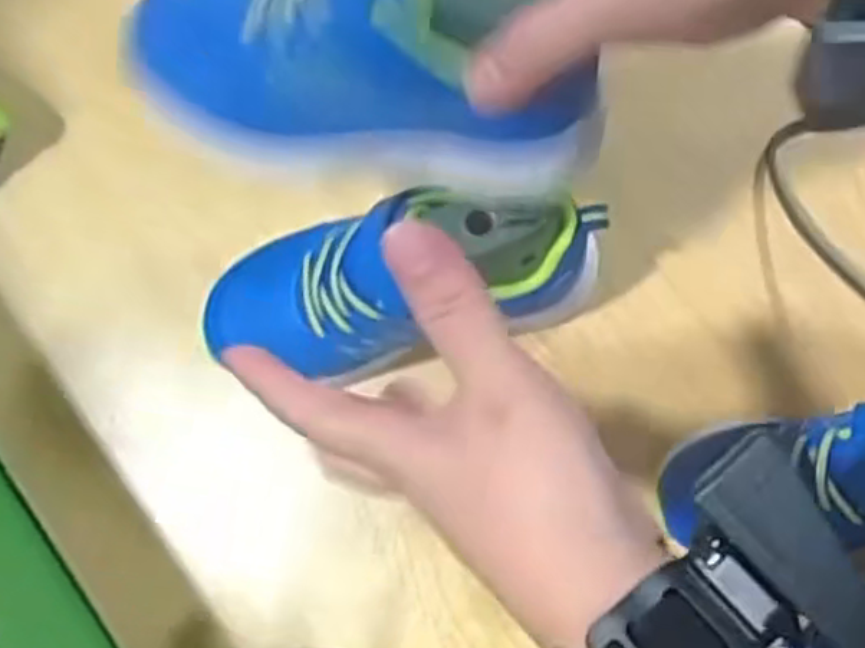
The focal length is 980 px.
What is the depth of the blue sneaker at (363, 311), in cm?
45.8
